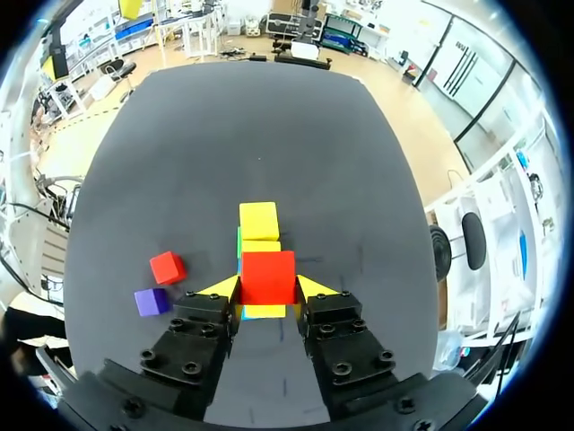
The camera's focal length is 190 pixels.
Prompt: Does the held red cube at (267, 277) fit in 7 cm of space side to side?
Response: yes

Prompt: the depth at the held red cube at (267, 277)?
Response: 9.9 cm

